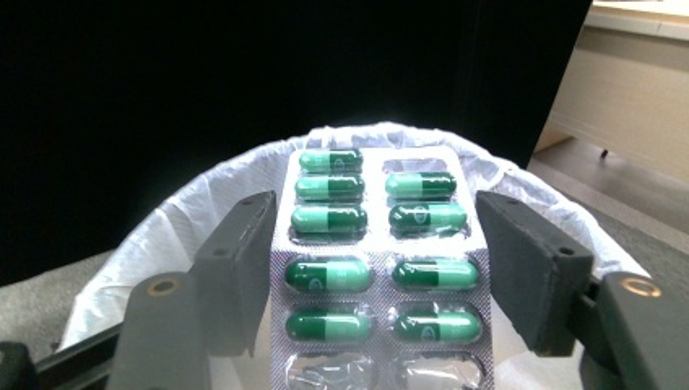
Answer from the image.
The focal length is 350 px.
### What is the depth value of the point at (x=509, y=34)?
98.8 centimetres

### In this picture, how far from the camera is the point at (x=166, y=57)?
79.5 centimetres

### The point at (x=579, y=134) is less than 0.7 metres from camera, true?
No

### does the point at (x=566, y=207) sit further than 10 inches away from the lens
No

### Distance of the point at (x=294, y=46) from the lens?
87.1 centimetres

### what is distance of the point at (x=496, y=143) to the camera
125.8 centimetres

